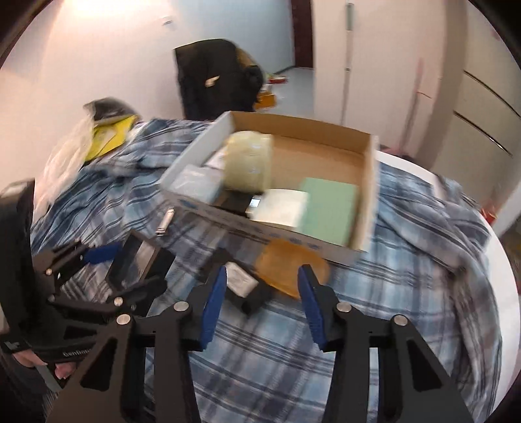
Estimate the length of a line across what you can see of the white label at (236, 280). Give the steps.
Actual size ~ 2.1 cm
Endpoints: (230, 289), (244, 270)
Apparent size = sqrt((244 - 230)**2 + (289 - 270)**2) = 24 px
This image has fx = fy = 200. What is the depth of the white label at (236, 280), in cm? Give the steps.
Distance from the camera = focal length * actual size / apparent size = 200 * 2.1 / 24 = 17.5 cm
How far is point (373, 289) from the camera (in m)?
0.164
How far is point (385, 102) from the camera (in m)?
1.061
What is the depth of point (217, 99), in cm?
121.5
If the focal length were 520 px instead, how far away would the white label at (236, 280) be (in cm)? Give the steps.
Distance from the camera = focal length * actual size / apparent size = 520 * 2.1 / 24 = 45.5 cm
